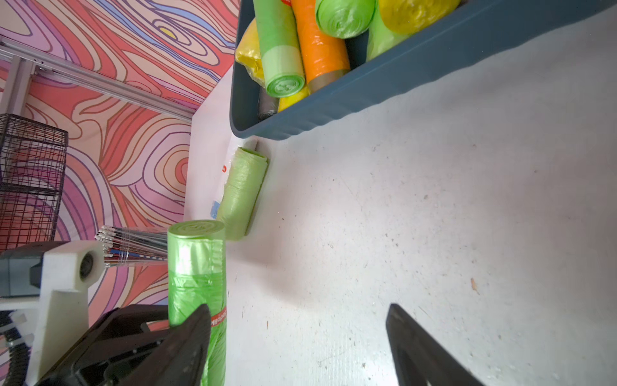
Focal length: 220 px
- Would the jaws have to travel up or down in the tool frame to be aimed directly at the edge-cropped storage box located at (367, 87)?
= Up
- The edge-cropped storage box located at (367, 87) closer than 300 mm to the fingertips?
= Yep
